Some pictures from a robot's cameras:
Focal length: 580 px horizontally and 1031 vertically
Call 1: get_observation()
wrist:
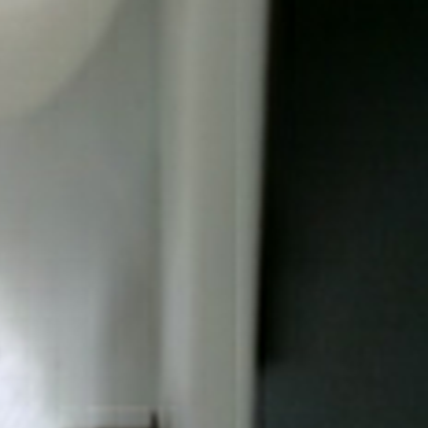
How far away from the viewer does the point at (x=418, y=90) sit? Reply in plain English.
The camera is 11.5 cm from the point at (x=418, y=90).
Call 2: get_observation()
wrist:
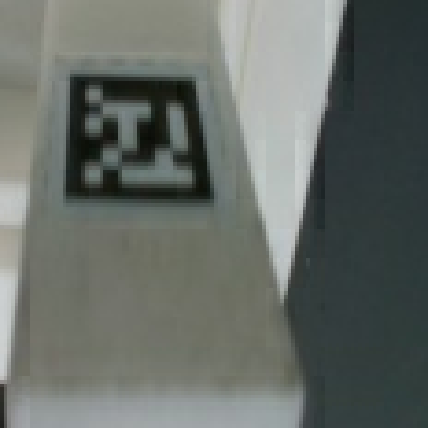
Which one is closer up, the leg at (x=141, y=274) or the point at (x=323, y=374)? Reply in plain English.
Looks like the leg at (x=141, y=274).
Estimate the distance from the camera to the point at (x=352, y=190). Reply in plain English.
Maybe 18.8 cm.
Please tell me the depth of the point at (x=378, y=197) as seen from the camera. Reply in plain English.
Maybe 19.1 cm.
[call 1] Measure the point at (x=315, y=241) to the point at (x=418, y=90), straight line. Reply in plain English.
approx 2.5 cm
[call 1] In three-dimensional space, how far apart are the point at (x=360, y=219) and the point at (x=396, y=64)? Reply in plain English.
That's roughly 1.8 cm.
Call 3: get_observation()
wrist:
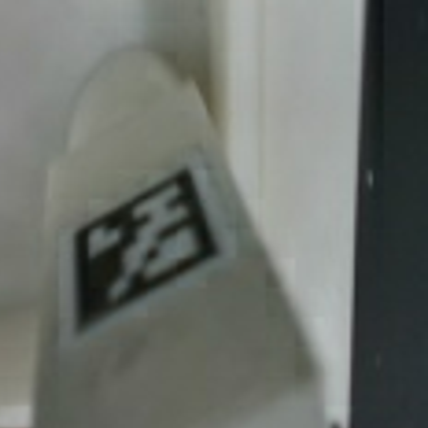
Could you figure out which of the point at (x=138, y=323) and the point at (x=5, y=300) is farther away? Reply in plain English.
The point at (x=5, y=300) is farther.
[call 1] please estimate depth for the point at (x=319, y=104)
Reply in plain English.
The depth is 11.3 cm.
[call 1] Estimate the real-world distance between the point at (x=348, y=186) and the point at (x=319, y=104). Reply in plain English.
1.2 cm
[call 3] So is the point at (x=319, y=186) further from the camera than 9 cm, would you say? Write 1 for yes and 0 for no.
1
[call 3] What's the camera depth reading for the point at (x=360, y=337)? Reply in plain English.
The camera is 17.2 cm from the point at (x=360, y=337).
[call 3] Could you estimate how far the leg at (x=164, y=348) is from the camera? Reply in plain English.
About 7.7 cm.
